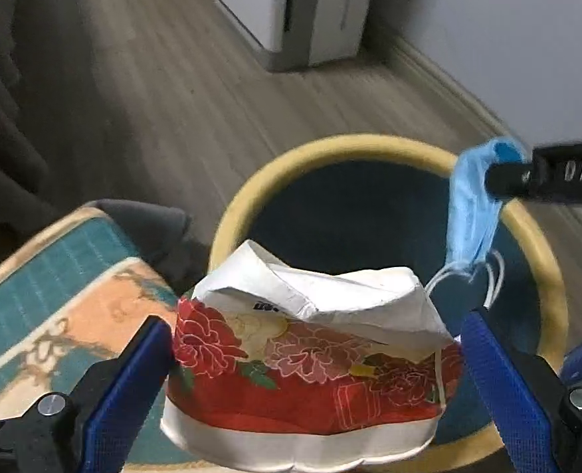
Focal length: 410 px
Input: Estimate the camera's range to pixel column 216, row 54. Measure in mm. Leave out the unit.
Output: 825
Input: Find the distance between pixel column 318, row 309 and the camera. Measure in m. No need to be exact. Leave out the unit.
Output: 0.10
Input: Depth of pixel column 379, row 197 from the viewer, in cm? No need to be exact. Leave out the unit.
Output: 37
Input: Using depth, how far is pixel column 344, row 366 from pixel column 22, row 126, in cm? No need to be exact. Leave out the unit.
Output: 82
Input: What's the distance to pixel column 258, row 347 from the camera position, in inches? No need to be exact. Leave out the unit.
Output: 4
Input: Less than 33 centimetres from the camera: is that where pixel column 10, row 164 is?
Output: no
